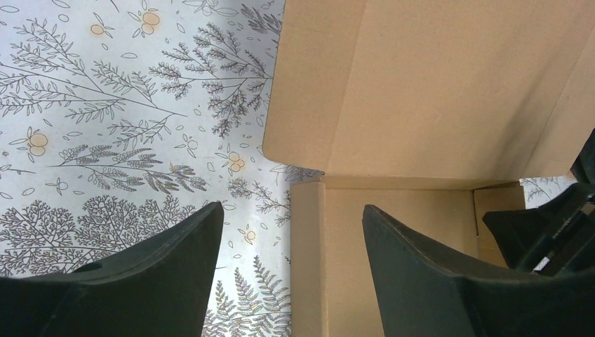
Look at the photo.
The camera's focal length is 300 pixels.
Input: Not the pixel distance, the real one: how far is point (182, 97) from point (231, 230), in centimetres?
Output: 12.3 centimeters
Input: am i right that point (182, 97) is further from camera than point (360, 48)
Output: yes
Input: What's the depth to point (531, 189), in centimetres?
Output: 44.4 centimeters
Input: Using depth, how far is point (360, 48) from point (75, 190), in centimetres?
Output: 22.8 centimeters
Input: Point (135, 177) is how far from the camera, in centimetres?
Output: 23.9 centimeters
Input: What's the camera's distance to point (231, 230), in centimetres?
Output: 26.4 centimeters
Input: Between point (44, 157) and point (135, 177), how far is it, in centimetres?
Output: 6.1 centimeters
